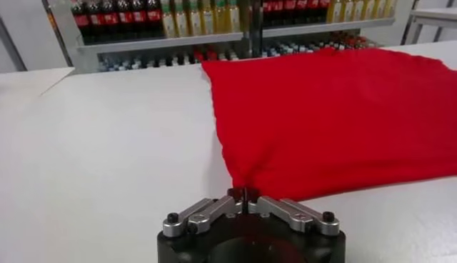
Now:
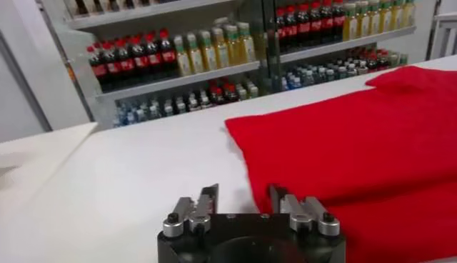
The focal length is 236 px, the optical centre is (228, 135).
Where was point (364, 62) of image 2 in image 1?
[343, 47]
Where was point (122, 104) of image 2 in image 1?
[104, 59]
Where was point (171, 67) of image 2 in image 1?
[155, 27]
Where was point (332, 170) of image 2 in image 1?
[253, 116]
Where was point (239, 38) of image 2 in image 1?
[226, 6]
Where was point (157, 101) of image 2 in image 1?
[140, 60]
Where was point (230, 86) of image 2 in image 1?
[213, 54]
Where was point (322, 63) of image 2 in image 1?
[304, 43]
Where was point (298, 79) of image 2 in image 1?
[278, 55]
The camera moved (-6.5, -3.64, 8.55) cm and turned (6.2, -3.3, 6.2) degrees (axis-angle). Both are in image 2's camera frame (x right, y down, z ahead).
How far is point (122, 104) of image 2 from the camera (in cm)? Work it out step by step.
In image 1: (104, 59)
Lens distortion: small
Without the rotation = (104, 59) rotated by (-6.2, 3.3, -6.2) degrees = (118, 100)
Disparity in x = 118 - 122 = -4 px, too small to triangulate
Estimated depth: about 152.3 cm
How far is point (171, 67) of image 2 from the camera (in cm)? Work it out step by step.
In image 1: (155, 27)
Lens distortion: small
Without the rotation = (155, 27) rotated by (-6.2, 3.3, -6.2) degrees = (163, 65)
Disparity in x = 163 - 171 = -8 px, too small to triangulate
Estimated depth: about 127.0 cm
